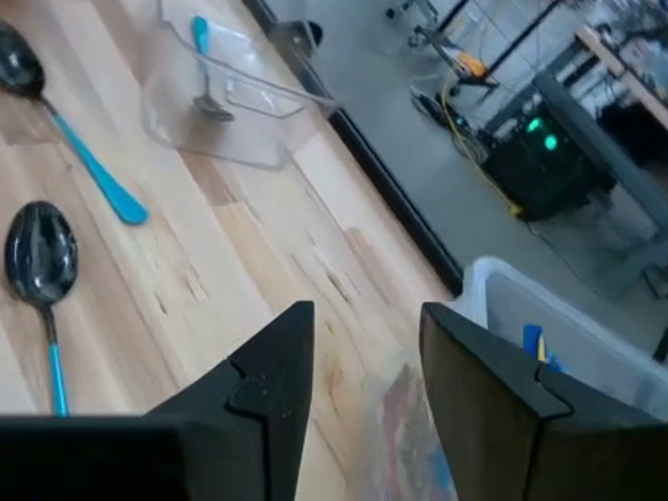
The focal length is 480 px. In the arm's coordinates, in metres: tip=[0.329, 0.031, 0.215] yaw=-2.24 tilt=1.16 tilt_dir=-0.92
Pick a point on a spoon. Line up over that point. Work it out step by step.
Spoon: at (12, 63)
Spot straight below the gripper: below the picture
Gap right in the picture: about -0.178 m
Gap up in the picture: about 0.290 m
Picture right, in the arm's axes = (cos(yaw), sin(yaw)) = (cos(-2.24), sin(-2.24)) = (-0.620, -0.784)
Picture up, in the arm's axes = (-sin(yaw), cos(yaw)) = (0.784, -0.620)
Move = gap right * picture right + gap up * picture up = -0.178 * (-0.620, -0.784) + 0.290 * (0.784, -0.620) = (0.338, -0.040) m
New position = tip + move = (0.329, 0.031) + (0.338, -0.040) = (0.667, -0.009) m
Distance to move = sqrt(0.338^2 + (-0.040)^2) = 0.340 m
Lined up already (within 0.02 m)? 0.340 >= 0.02, so no
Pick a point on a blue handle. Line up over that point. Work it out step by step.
Blue handle: at (129, 210)
Spot straight below the gripper: below the picture
Gap right in the picture: about -0.059 m
Gap up in the picture: about 0.206 m
Picture right, in the arm's axes = (cos(yaw), sin(yaw)) = (cos(-2.24), sin(-2.24)) = (-0.620, -0.784)
Picture up, in the arm's axes = (-sin(yaw), cos(yaw)) = (0.784, -0.620)
Move = gap right * picture right + gap up * picture up = -0.059 * (-0.620, -0.784) + 0.206 * (0.784, -0.620) = (0.198, -0.081) m
New position = tip + move = (0.329, 0.031) + (0.198, -0.081) = (0.527, -0.050) m
Distance to move = sqrt(0.198^2 + (-0.081)^2) = 0.214 m
Lined up already (within 0.02 m)? 0.214 >= 0.02, so no
